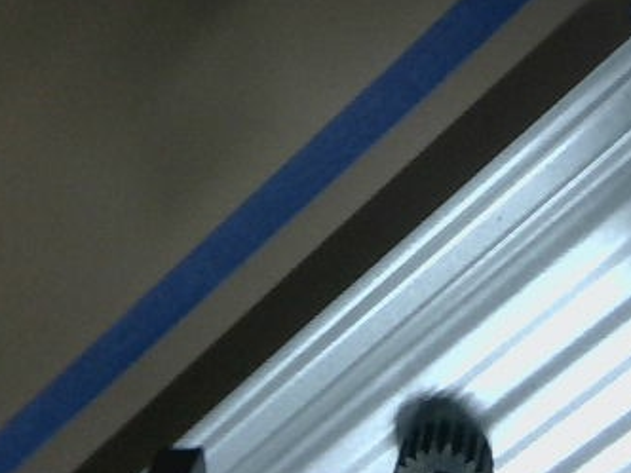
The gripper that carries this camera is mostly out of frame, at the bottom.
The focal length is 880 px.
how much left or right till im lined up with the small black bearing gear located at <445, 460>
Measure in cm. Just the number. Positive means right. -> -0.3
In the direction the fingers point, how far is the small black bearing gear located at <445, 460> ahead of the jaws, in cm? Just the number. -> 2.6
